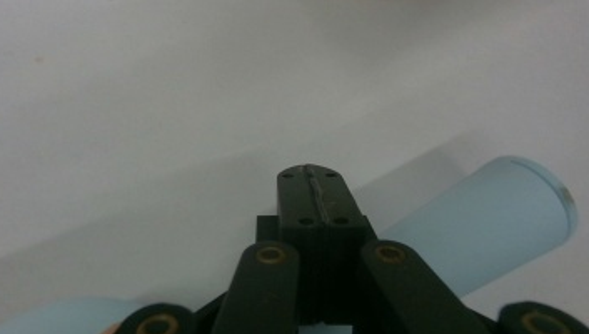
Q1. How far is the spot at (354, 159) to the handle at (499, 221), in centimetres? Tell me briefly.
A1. A string stretched from the spot at (354, 159) to the handle at (499, 221) would measure 5.7 centimetres.

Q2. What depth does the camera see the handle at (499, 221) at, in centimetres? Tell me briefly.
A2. In this image, the depth of the handle at (499, 221) is roughly 13.4 centimetres.

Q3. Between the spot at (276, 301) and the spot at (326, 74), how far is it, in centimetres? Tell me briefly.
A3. The distance from the spot at (326, 74) to the spot at (276, 301) is 9.9 centimetres.

